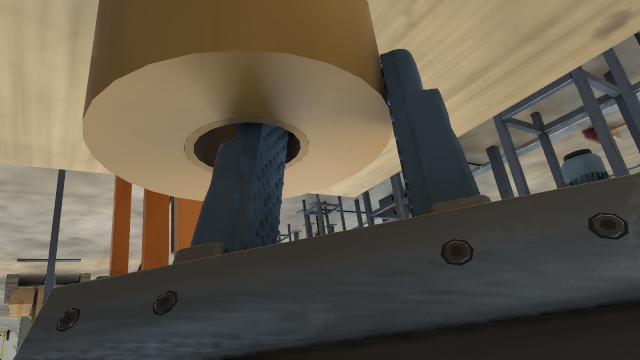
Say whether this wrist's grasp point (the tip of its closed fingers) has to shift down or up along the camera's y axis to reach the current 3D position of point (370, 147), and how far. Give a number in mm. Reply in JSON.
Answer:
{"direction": "down", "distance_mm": 20}

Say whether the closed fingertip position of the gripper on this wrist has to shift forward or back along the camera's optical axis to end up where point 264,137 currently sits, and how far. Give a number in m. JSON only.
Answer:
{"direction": "back", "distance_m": 0.023}

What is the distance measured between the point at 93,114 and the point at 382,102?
0.280ft

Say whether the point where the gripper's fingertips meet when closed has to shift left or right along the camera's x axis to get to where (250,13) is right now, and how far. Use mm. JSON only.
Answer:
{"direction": "left", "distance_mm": 22}

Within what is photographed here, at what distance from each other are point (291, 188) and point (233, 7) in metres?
0.09

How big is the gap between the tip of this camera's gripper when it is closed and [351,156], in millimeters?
26

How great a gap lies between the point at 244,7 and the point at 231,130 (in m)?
0.07

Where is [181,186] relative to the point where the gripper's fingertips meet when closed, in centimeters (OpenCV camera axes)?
(-6.1, 3.5, 1.8)

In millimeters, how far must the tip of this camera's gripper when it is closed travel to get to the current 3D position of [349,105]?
26

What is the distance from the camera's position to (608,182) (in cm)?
6.2

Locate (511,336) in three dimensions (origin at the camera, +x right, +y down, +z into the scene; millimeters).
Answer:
(24, 19, 51)

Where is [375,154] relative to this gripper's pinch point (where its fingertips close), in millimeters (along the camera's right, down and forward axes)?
(18, 22, 10)

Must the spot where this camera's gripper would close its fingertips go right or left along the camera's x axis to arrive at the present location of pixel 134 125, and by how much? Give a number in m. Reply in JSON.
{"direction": "left", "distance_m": 0.061}

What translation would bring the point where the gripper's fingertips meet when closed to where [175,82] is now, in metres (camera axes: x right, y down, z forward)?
(-0.042, 0.006, -0.043)

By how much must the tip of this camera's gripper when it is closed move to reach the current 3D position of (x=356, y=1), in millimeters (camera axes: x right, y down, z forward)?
(8, -26, -17)

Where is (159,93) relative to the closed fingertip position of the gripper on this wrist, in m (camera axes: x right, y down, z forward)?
(-0.048, 0.009, -0.039)

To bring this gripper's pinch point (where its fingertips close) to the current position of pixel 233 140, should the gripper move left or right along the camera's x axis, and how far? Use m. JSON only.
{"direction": "left", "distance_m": 0.031}

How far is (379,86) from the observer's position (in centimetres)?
12.6

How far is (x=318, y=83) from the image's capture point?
11.5 cm

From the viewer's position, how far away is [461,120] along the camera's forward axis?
0.41 m
